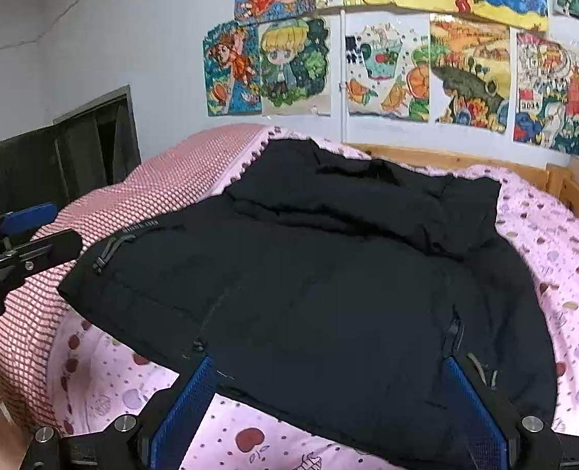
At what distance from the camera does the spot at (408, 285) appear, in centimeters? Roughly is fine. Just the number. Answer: 27
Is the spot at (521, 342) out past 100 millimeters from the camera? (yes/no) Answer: yes
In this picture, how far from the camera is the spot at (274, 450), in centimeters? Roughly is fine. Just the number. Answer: 18
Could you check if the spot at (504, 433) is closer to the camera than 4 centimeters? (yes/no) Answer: no
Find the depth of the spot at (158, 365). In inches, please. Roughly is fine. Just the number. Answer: 10
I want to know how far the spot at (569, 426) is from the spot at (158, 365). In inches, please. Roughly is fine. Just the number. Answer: 14
